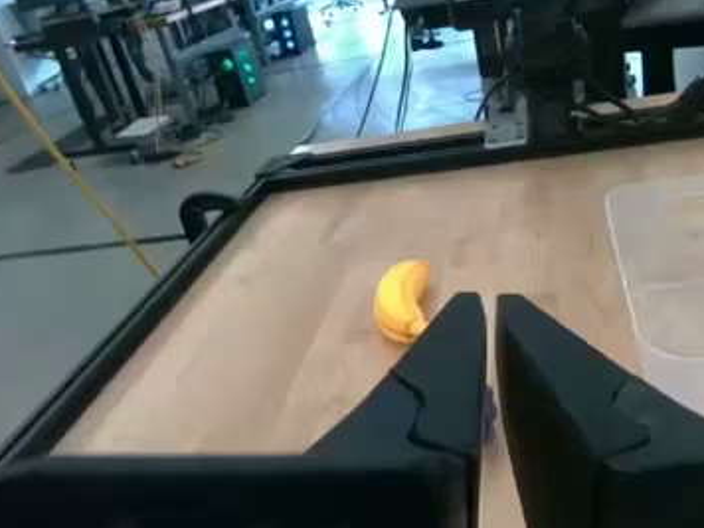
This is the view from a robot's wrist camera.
Question: What forward distance along the gripper's pointing direction separates the fingertips from the banana at (400, 317)?
Answer: 310 millimeters.

Question: Checking alignment with the banana at (400, 317): does the arm go left or right?
Answer: Left.

